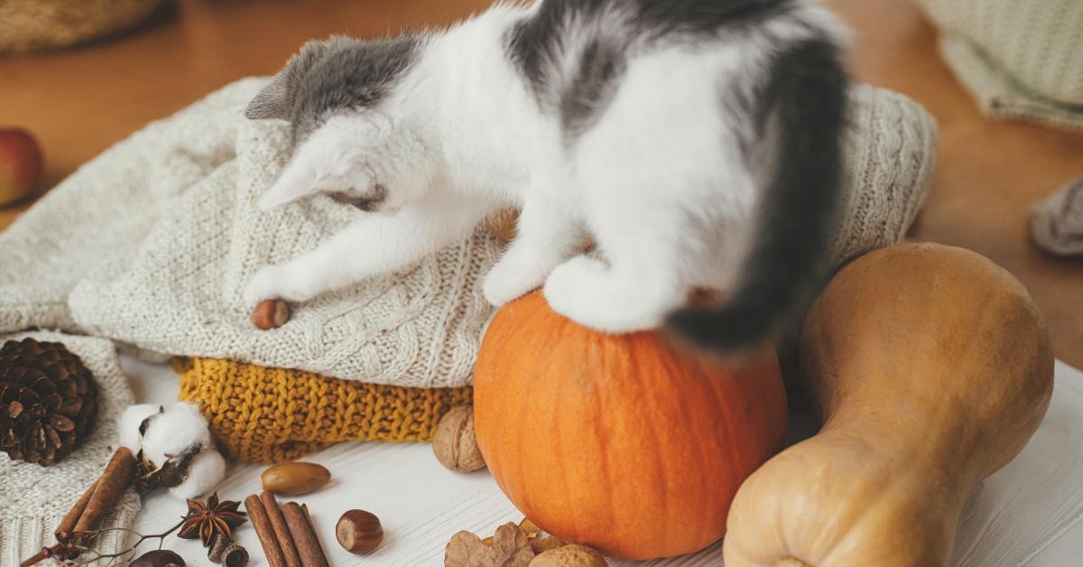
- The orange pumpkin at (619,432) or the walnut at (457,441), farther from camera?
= walnut
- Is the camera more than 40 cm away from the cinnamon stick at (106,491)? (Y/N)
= Y
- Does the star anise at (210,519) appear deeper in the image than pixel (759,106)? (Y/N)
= Y
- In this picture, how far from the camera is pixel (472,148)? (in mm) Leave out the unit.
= 652
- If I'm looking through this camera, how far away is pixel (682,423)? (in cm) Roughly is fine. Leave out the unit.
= 62
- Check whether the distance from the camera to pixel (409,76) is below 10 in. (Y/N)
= N
